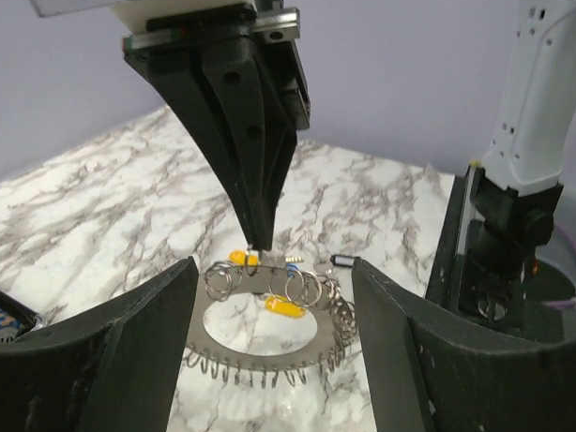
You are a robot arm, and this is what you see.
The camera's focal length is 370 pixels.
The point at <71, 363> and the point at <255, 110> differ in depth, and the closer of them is the point at <71, 363>.
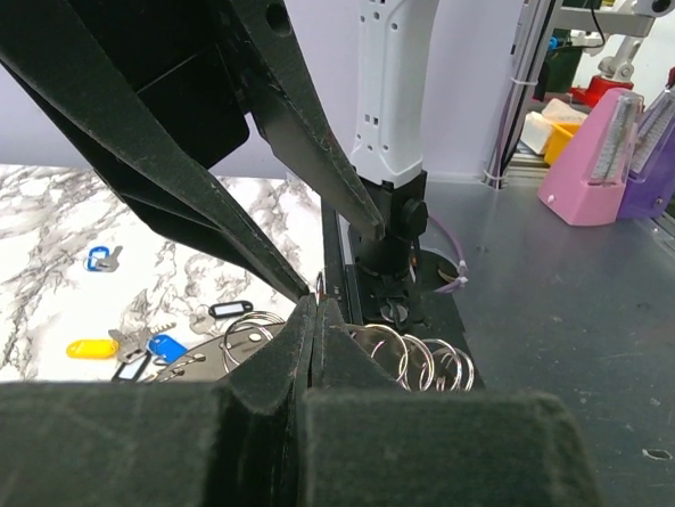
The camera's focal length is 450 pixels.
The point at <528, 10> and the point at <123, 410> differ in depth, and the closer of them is the point at <123, 410>.
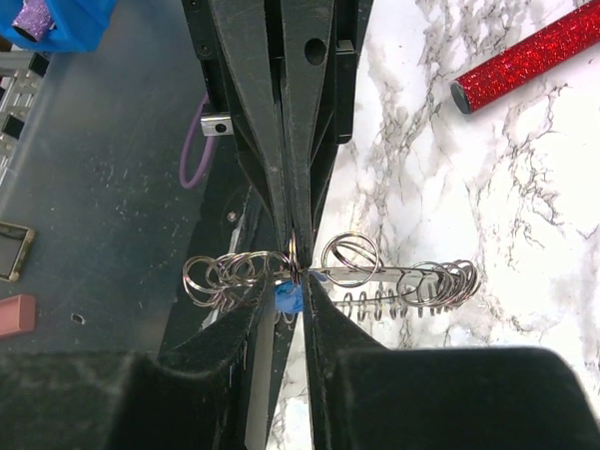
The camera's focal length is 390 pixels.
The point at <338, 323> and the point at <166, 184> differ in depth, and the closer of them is the point at <338, 323>.
